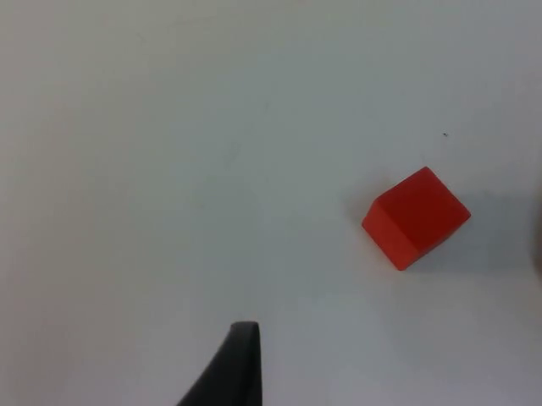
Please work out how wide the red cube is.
0.064 metres.
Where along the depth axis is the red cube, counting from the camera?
0.361 metres.
